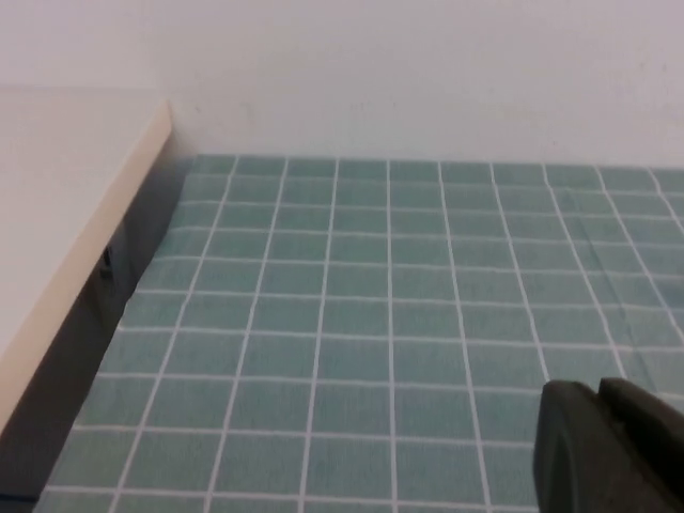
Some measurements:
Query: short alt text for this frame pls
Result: Gripper over an empty green gridded surface
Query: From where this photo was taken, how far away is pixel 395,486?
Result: Around 34.3 centimetres
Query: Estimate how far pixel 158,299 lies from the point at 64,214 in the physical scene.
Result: Around 8.5 centimetres
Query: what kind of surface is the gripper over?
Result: It's a flat green surface marked with white grid lines.
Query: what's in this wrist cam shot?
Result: A green surface with a white grid, a pale wall behind it, a pale-topped object with a dark side on the left, and dark gripper tips at the bottom right.
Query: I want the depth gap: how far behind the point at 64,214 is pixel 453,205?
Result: Around 12.6 centimetres
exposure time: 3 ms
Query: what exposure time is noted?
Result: The exposure time is 3 ms.
